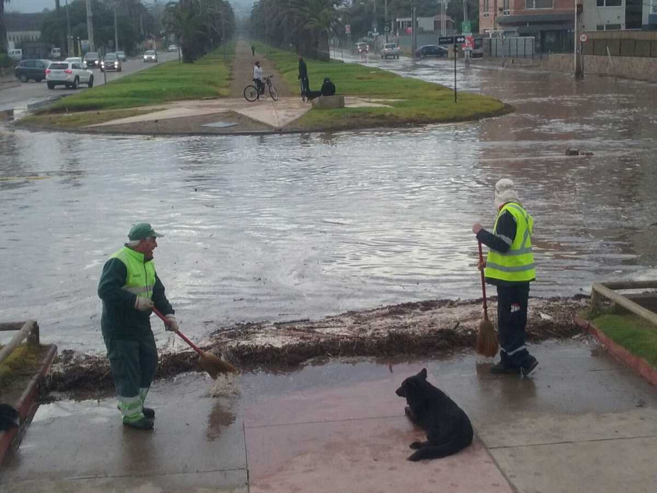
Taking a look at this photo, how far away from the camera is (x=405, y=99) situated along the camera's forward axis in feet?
116

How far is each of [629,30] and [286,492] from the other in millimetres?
56057

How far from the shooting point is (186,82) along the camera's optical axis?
161ft

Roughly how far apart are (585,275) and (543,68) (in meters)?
58.7

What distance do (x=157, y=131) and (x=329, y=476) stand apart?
24.0m

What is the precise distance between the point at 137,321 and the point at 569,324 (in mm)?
3839

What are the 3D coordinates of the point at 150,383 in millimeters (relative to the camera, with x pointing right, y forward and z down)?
(-1261, 6320, 970)

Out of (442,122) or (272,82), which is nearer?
(442,122)

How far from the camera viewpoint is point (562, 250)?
1114cm

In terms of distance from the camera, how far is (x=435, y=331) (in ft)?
24.7

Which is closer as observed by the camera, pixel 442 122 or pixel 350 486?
pixel 350 486

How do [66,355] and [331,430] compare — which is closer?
[331,430]

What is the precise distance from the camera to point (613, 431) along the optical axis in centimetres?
560

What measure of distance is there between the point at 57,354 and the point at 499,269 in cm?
384

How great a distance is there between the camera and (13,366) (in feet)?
22.6

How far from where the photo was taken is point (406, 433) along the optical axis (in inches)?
227

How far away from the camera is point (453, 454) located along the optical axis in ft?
17.6

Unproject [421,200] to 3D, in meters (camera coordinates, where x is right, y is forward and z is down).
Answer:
(1.55, 14.92, -0.76)

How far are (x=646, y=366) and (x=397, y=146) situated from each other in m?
16.9

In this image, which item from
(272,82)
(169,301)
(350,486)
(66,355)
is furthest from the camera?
(272,82)

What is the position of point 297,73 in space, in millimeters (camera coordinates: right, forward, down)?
(-2045, 58031, -11257)

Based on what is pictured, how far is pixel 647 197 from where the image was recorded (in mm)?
14539

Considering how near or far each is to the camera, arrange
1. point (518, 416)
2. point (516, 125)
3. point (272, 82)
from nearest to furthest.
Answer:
1. point (518, 416)
2. point (516, 125)
3. point (272, 82)
